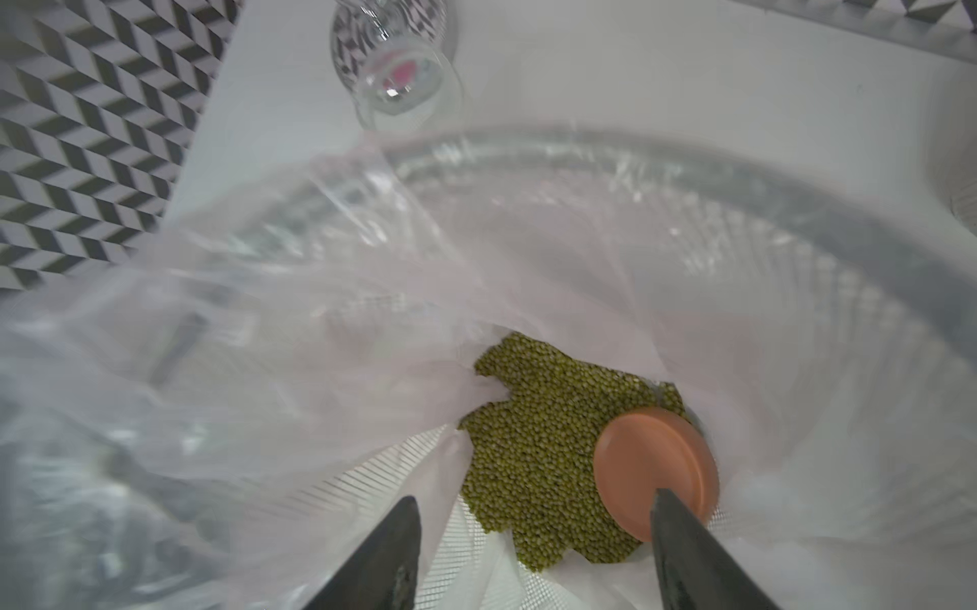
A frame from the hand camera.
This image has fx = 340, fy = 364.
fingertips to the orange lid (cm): 19
